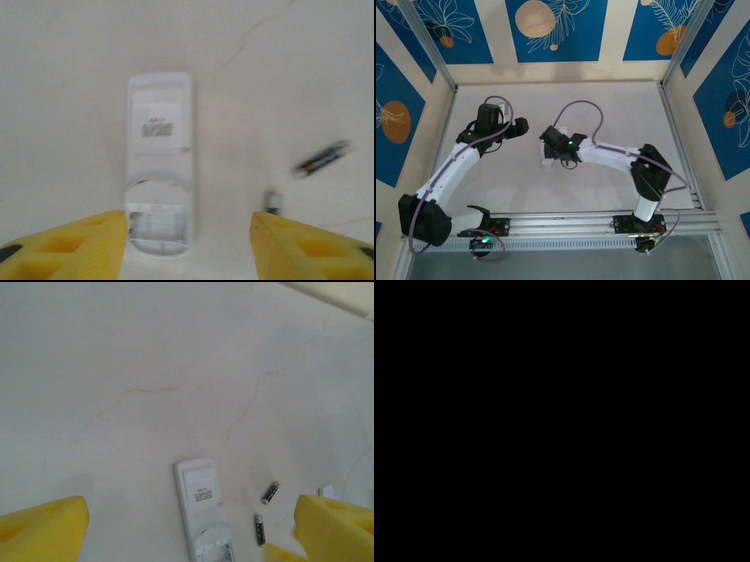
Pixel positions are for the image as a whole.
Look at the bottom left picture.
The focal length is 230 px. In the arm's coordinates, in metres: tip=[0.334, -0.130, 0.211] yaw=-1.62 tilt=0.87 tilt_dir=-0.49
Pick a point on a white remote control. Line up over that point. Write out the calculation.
White remote control: at (201, 506)
Going straight down, the gripper lands at: (115, 500)
Error right in the picture ≈ 0.102 m
Error up in the picture ≈ -0.009 m
Picture right, in the arm's axes = (cos(yaw), sin(yaw)) = (cos(-1.62), sin(-1.62)) = (-0.049, -0.999)
Picture up, in the arm's axes = (-sin(yaw), cos(yaw)) = (0.999, -0.049)
Move = error right · picture right + error up · picture up = 0.102 · (-0.049, -0.999) + (-0.009) · (0.999, -0.049) = (-0.014, -0.101) m
Goal = tip + move = (0.334, -0.130) + (-0.014, -0.101) = (0.320, -0.231) m
Distance to move = √((-0.014)² + (-0.101)²) = 0.102 m
Lined up before the move (within 0.02 m)? 0.102 ≥ 0.02, so no
